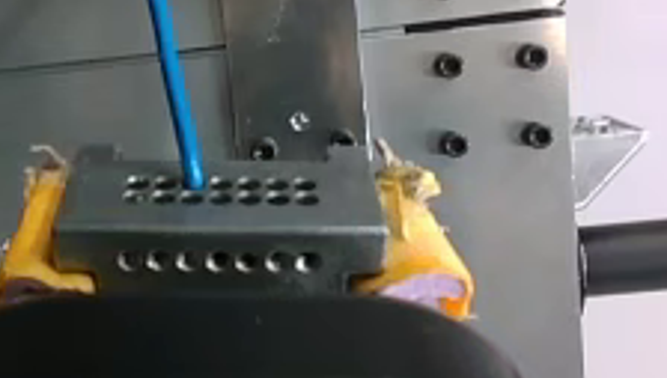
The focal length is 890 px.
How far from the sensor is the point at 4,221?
352 mm

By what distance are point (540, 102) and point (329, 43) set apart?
8.3 centimetres

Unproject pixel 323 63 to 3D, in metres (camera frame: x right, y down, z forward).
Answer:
(-0.004, -0.048, 0.340)

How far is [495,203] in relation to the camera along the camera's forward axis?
14.08 inches

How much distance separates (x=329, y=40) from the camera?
0.338 m

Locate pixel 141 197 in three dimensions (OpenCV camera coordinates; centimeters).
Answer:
(-2.5, 0.1, 11.6)

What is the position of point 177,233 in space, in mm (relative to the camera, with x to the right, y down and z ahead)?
(-19, 6, 110)

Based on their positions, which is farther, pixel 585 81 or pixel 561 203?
pixel 585 81

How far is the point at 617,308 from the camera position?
40.9 centimetres

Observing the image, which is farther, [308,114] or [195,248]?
[308,114]

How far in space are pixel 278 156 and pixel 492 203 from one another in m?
0.085

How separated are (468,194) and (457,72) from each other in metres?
0.048

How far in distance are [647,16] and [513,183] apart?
0.303 ft

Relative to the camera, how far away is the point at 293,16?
0.336m

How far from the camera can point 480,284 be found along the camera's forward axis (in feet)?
1.195

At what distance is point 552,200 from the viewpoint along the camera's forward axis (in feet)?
1.175

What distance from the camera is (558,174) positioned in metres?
0.356

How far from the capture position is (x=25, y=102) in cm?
34.2

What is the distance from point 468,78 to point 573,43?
0.204ft

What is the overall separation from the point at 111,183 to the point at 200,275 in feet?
0.062

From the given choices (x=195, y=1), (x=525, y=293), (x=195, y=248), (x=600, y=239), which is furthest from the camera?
(x=600, y=239)

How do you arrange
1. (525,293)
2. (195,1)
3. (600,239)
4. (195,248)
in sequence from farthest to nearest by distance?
(600,239) > (525,293) > (195,1) > (195,248)

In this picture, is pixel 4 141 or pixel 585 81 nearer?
pixel 4 141
